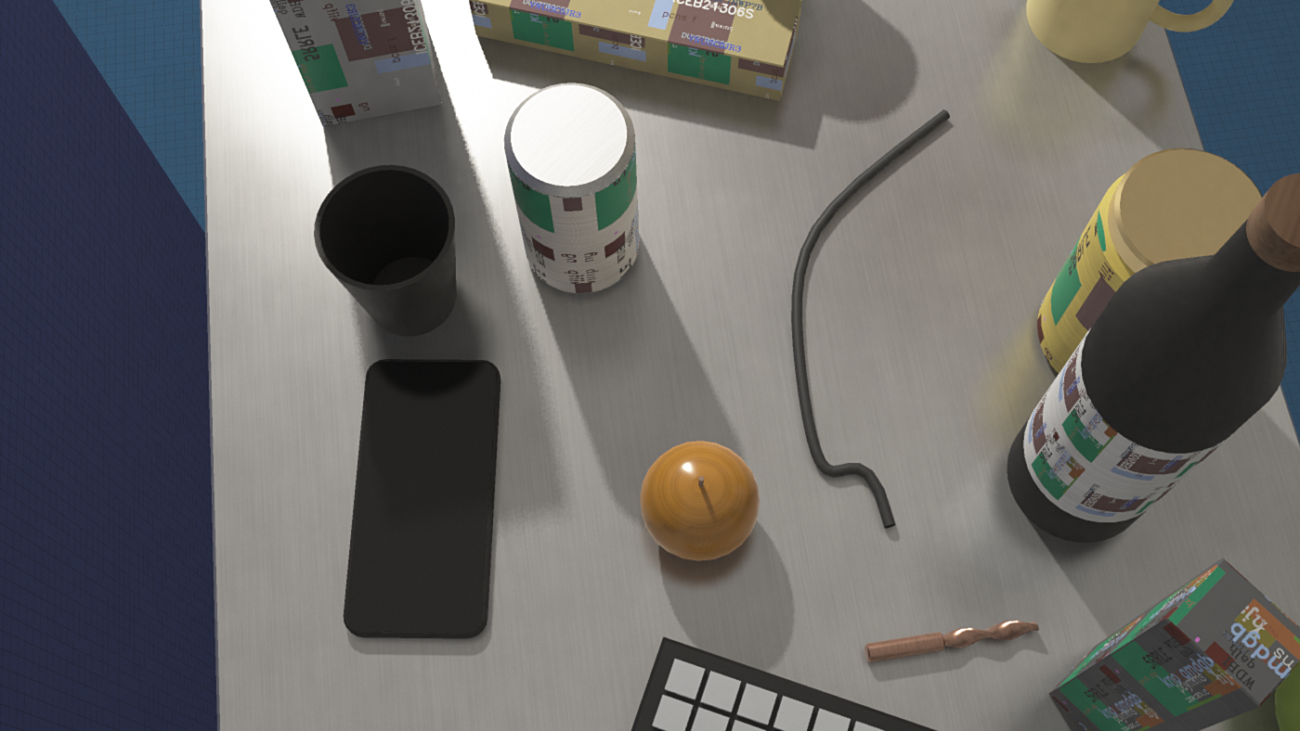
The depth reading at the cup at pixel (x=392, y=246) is 32 inches.
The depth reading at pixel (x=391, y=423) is 31 inches.
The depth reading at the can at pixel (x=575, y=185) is 28 inches.
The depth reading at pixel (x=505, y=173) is 33 inches.
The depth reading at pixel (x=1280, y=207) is 20 inches.
